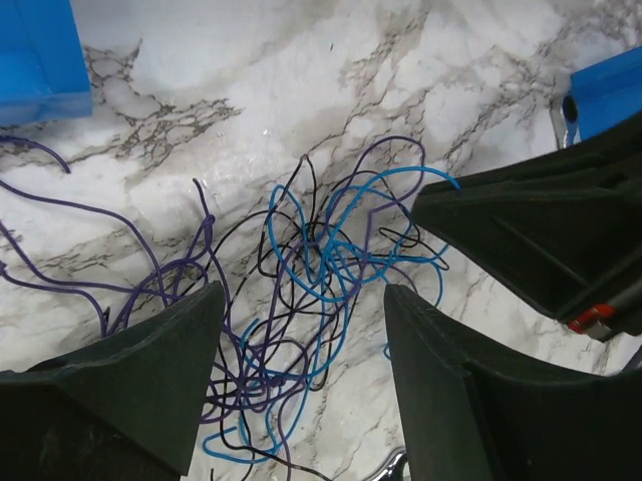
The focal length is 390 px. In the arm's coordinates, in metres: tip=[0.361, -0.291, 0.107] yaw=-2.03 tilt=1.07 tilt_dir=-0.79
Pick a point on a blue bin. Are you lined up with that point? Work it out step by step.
Blue bin: at (45, 85)
Going straight down, the gripper lands at: (239, 291)
Gap right in the image ≈ -0.088 m
Gap up in the image ≈ 0.069 m
Image right, in the arm's axes = (cos(yaw), sin(yaw)) = (cos(-2.03), sin(-2.03)) = (-0.443, -0.896)
Image up, in the arm's axes = (-sin(yaw), cos(yaw)) = (0.896, -0.443)
Move = gap right · image right + gap up · image up = -0.088 · (-0.443, -0.896) + 0.069 · (0.896, -0.443) = (0.101, 0.048) m
Goal = tip + move = (0.361, -0.291) + (0.101, 0.048) = (0.462, -0.243) m
Length of the move = √(0.101² + 0.048²) = 0.112 m
Lined up (within 0.02 m)? 0.112 ≥ 0.02, so no
